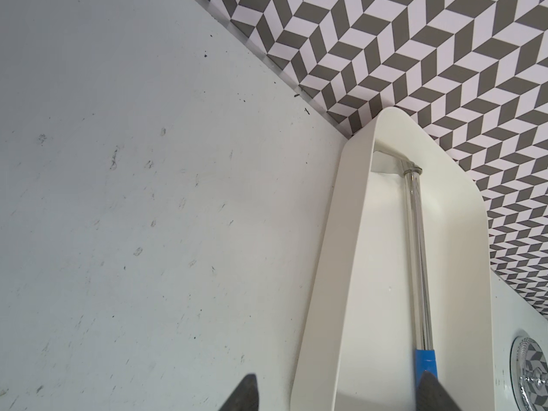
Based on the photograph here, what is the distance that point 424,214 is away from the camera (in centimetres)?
45.1

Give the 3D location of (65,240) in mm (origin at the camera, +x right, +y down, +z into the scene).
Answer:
(-147, 24, 237)

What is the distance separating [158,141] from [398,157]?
30.7 centimetres

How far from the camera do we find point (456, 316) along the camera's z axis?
0.395m

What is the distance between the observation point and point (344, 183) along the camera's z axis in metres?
0.343

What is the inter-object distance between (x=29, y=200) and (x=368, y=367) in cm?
35.4

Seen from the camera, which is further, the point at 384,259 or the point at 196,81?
the point at 384,259

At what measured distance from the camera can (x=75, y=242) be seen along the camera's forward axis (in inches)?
9.44

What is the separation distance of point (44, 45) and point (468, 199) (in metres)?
0.520

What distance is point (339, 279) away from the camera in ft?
0.898

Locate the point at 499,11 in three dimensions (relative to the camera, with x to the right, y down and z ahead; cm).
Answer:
(20.6, -16.7, 23.8)

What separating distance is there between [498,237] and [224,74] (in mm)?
517

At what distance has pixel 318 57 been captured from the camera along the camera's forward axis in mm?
344

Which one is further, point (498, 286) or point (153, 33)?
point (498, 286)

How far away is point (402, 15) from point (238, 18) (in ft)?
0.587

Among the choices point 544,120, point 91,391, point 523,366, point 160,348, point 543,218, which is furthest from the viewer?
point 523,366

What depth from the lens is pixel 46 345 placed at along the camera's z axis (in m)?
0.217

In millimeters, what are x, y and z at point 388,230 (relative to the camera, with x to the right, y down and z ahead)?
(177, 36, 420)

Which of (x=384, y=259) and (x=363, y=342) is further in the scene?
(x=384, y=259)

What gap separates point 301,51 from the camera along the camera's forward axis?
1.138 ft

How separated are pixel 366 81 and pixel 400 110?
2.06 inches

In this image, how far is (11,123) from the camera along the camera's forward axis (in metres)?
0.243

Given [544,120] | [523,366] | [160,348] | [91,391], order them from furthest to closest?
[523,366]
[544,120]
[160,348]
[91,391]
